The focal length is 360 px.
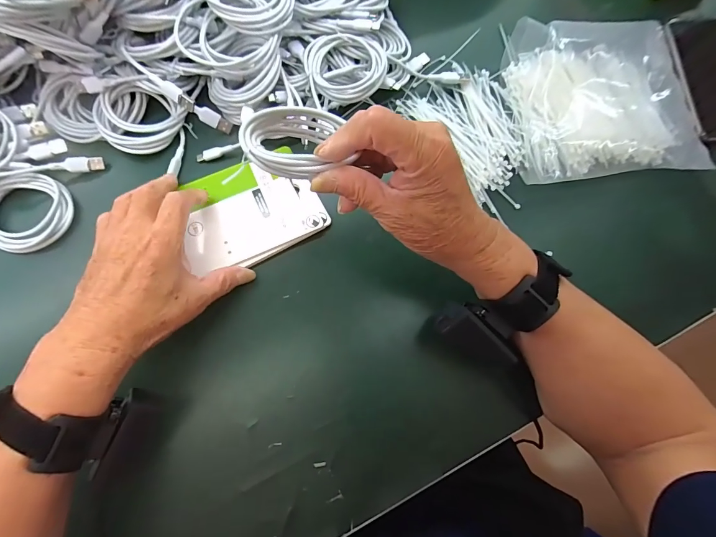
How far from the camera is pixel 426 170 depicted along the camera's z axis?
0.222 meters

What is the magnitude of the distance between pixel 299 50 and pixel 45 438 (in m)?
0.397

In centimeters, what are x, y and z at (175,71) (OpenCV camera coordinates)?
(-17.8, -19.1, 35.8)

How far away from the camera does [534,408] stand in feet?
1.072

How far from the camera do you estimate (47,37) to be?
316 millimetres

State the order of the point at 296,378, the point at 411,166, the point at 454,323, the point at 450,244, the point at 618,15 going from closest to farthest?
the point at 411,166, the point at 450,244, the point at 454,323, the point at 296,378, the point at 618,15

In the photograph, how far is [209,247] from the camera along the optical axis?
35.4 cm

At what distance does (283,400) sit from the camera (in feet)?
1.088

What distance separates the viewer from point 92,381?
0.246 m

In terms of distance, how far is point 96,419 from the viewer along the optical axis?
0.842 ft

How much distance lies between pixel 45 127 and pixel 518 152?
0.482 metres

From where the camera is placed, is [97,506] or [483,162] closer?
[97,506]

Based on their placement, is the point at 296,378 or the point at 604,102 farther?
the point at 604,102

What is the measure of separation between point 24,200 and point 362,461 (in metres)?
0.424

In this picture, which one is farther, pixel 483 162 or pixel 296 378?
pixel 483 162

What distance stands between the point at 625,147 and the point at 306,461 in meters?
0.435

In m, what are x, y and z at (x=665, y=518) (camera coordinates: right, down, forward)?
(0.199, 0.162, 0.232)

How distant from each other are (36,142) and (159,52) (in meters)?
0.154

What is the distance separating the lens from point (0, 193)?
357mm

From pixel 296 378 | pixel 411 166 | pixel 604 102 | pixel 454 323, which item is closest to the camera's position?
pixel 411 166

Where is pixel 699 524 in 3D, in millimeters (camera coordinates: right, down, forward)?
(207, 155, 217)

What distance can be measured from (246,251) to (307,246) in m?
0.060

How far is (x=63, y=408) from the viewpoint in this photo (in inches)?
9.29
